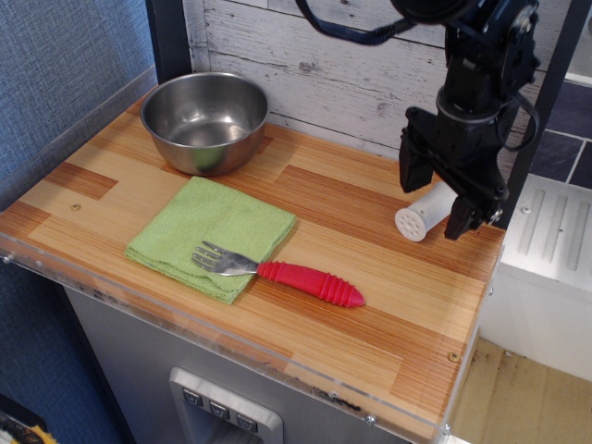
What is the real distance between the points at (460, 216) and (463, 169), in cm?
3.5
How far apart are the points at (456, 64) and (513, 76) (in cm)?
3.3
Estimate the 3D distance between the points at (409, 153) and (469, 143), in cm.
6.0
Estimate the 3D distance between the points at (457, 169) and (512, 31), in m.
0.110
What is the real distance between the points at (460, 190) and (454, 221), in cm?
2.3
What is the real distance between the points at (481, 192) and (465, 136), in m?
0.045
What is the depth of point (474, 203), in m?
0.383
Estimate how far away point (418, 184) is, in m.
0.458
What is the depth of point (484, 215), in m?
0.388
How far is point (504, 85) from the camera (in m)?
0.326
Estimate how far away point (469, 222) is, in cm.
39.6
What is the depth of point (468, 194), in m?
0.392
